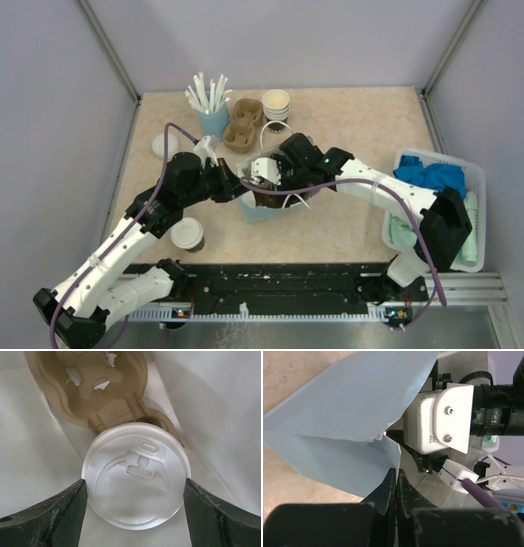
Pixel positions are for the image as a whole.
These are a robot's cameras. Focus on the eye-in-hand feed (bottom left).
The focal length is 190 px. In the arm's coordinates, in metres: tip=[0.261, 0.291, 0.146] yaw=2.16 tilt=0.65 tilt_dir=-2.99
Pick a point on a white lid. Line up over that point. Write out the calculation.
White lid: pixel (135, 477)
Spot straight below the gripper: (136, 482)
Error right in the picture ≈ -0.002 m
Error up in the picture ≈ 0.007 m
Picture right, in the arm's axes = (cos(yaw), sin(yaw)) = (cos(2.16), sin(2.16)) = (-0.556, 0.831)
Picture up, in the arm's axes = (-sin(yaw), cos(yaw)) = (-0.831, -0.556)
Move = error right × picture right + error up × picture up = -0.002 × (-0.556, 0.831) + 0.007 × (-0.831, -0.556) = (-0.005, -0.006) m
Goal = tip + move = (0.261, 0.291) + (-0.005, -0.006) = (0.256, 0.285) m
Distance to move = √((-0.005)² + (-0.006)²) = 0.008 m
Lined up already (within 0.02 m)? 0.008 < 0.02, so yes
